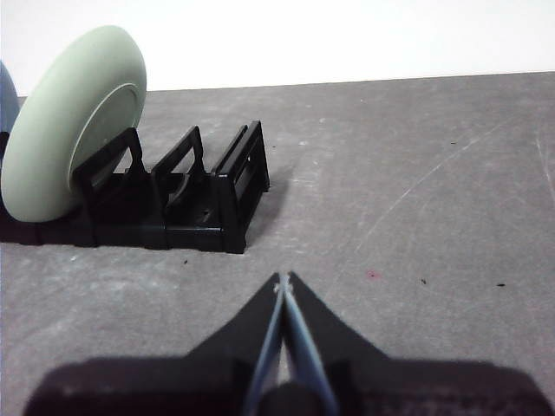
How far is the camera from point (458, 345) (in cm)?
24.5

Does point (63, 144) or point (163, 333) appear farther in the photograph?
point (63, 144)

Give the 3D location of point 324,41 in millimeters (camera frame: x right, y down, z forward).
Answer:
(74, -307, 726)

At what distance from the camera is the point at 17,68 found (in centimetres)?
86.5

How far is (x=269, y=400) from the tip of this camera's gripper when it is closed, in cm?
3.0

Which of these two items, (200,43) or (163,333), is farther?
(200,43)

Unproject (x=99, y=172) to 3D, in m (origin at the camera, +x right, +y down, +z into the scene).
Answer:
(-0.175, -0.032, 0.371)

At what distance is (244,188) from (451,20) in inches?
21.17

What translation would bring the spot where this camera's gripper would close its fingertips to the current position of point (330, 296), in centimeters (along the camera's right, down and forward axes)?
(3.3, 3.7, 16.7)

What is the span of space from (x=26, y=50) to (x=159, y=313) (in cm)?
82.8

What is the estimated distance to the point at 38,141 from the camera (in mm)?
285

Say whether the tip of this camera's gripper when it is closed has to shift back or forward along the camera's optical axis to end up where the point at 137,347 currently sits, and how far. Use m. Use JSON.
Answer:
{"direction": "forward", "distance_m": 0.145}

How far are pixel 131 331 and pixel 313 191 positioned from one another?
22.5 cm

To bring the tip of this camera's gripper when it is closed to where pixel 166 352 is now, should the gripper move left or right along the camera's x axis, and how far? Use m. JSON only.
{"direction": "left", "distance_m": 0.080}

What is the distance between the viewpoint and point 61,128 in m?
0.294

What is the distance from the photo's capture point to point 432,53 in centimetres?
70.1

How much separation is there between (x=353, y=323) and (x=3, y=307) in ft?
0.908

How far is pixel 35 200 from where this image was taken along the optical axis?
32.0 cm

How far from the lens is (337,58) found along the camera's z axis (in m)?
0.736

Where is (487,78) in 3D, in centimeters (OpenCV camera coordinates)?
(34.9, -22.1, 67.6)

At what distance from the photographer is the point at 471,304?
0.271 m

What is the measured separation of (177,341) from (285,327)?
18.1 cm

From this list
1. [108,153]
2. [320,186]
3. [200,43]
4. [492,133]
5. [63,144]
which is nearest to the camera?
[63,144]

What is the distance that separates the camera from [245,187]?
0.367m

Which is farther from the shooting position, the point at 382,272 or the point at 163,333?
the point at 382,272

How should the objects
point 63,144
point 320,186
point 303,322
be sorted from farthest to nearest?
point 320,186 → point 63,144 → point 303,322

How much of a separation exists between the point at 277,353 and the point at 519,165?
40.5cm
